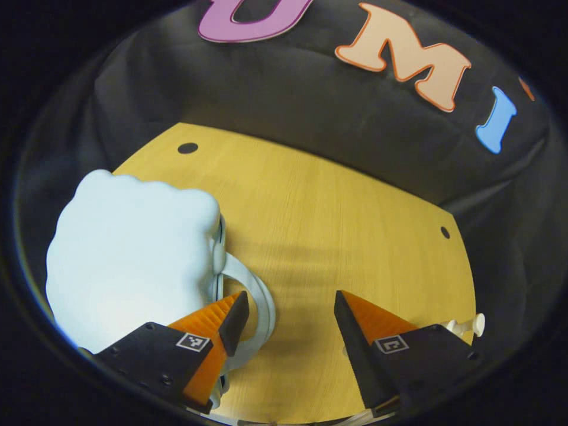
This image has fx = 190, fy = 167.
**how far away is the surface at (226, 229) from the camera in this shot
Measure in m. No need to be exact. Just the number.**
0.31

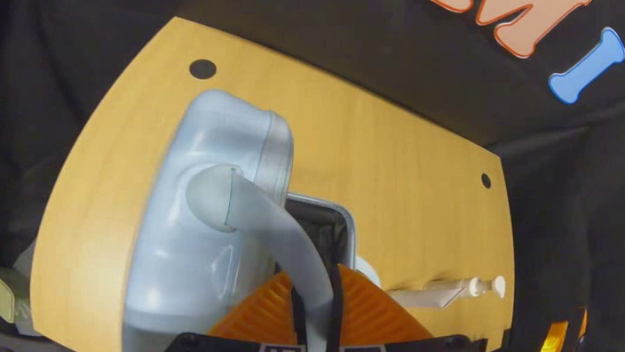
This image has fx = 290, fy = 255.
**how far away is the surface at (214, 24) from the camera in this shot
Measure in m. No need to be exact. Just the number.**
0.48

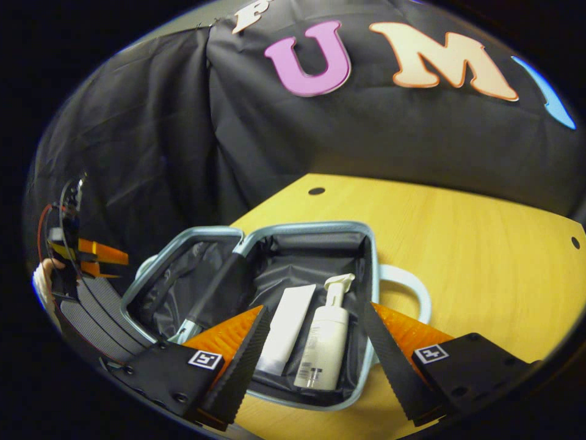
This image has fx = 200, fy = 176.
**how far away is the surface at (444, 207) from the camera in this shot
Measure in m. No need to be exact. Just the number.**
0.42

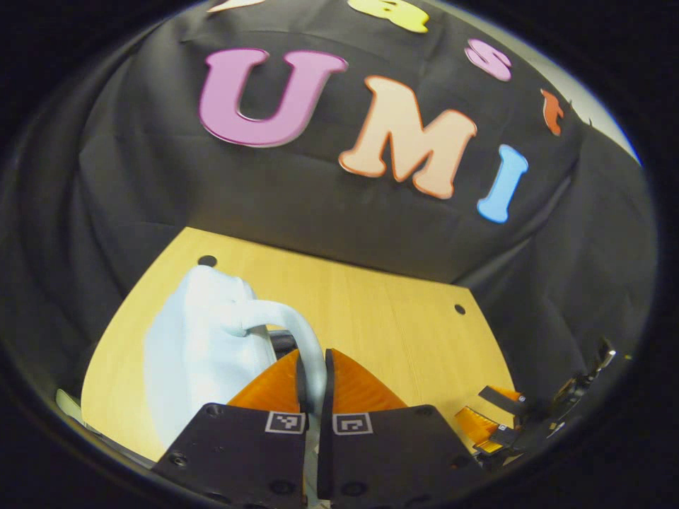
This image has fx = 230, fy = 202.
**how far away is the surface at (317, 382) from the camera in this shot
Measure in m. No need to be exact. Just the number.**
0.10

